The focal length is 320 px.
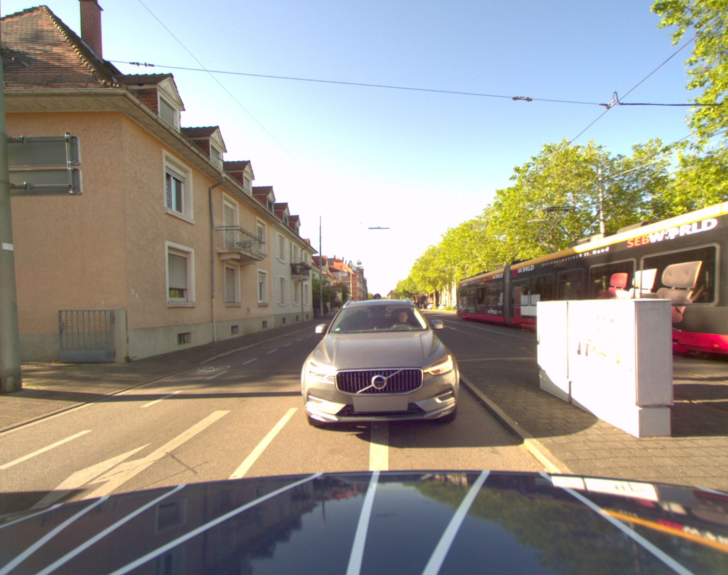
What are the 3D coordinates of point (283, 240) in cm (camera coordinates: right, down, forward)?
(-613, -358, 2562)

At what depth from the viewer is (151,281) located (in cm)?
1069

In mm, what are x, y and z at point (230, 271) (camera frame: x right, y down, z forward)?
(-6656, -749, 16633)

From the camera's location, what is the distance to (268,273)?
21.7 meters

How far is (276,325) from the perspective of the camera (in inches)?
885

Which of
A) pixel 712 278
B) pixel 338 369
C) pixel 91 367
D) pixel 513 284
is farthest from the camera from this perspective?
pixel 513 284

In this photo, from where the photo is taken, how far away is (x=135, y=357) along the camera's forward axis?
384 inches

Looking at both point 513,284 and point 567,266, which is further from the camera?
point 513,284

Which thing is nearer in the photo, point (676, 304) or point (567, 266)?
point (676, 304)

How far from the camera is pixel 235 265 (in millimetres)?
16695

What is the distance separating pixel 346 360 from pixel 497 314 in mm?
15989

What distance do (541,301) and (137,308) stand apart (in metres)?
14.4

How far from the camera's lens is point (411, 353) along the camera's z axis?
3968 mm

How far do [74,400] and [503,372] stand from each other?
8666mm

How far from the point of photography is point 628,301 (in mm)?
8442

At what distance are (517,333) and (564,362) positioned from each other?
37.7ft

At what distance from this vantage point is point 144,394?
682cm

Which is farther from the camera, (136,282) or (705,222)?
(136,282)

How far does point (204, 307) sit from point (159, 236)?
3.55m

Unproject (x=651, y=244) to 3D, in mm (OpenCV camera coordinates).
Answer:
(7094, -1042, 7769)

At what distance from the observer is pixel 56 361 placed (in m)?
9.54

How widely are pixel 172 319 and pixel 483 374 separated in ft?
34.3

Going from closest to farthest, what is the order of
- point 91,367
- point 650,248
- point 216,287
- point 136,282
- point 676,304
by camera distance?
1. point 676,304
2. point 650,248
3. point 91,367
4. point 136,282
5. point 216,287
